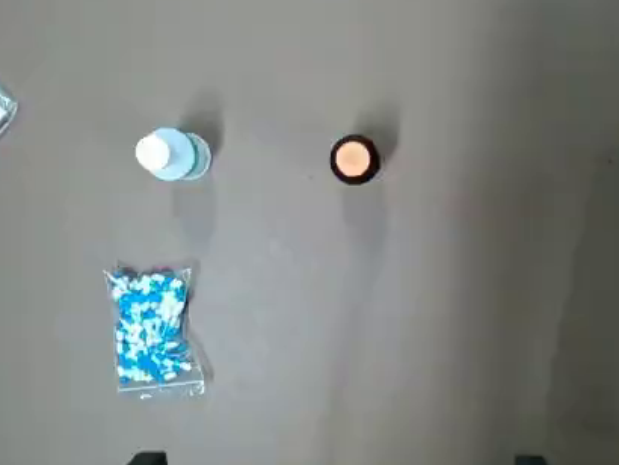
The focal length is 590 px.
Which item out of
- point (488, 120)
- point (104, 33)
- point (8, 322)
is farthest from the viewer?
point (8, 322)

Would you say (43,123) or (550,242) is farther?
(43,123)

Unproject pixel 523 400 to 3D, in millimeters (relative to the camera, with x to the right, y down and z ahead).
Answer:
(227, 179, 592)

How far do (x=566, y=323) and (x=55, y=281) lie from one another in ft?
1.766

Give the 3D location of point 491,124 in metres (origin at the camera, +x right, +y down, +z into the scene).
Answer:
(0.181, -0.107, 0.573)

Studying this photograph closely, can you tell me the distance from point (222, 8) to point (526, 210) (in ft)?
1.179

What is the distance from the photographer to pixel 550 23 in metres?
0.558

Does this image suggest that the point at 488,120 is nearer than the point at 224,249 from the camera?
Yes

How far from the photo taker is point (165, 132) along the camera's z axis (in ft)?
1.760

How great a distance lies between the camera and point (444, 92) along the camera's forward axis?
576mm

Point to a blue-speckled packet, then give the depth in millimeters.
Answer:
(154, 328), 626 millimeters

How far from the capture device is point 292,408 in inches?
24.59

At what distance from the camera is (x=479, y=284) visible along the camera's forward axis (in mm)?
588

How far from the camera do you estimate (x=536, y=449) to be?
1.950ft

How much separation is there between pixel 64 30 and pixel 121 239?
211mm

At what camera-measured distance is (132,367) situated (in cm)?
63.6

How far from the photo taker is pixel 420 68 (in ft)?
1.894

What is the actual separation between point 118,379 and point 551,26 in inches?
22.58
